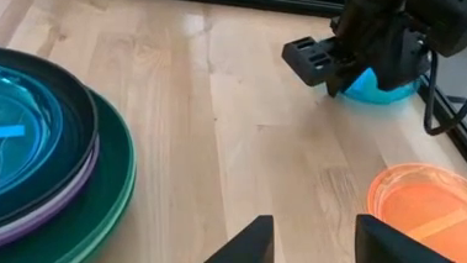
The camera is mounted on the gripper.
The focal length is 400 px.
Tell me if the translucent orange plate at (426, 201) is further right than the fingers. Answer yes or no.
yes

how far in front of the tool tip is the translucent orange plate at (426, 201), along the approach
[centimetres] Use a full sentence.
The forward distance from the fingertips along the approach axis to the translucent orange plate at (426, 201) is 27.8 cm.

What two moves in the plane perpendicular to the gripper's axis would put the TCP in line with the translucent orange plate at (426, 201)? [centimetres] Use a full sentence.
In the gripper's frame, pointing the fingers straight at the translucent orange plate at (426, 201) calls for a shift of 14.9 cm right and 12.8 cm down.

